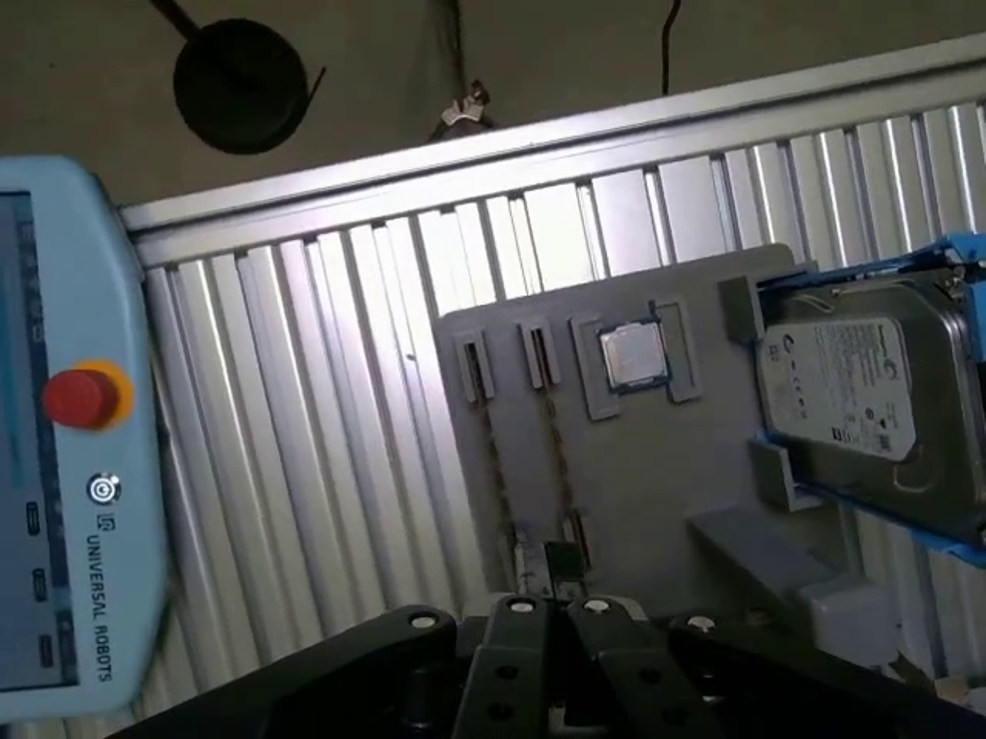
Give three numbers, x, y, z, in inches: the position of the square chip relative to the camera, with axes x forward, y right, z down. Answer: (13.1, 2.9, -0.5)
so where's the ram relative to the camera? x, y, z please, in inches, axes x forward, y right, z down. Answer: (13.5, 1.5, 1.9)
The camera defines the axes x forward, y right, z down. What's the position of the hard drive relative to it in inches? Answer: (10.0, 6.1, 0.3)
